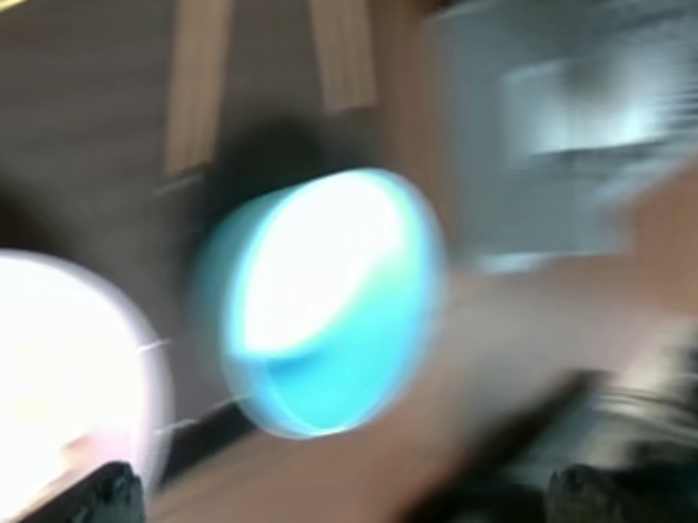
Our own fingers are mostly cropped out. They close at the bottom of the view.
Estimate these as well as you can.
jaw tip to the blue bowl seen at x=321, y=272 distance: 0.224m
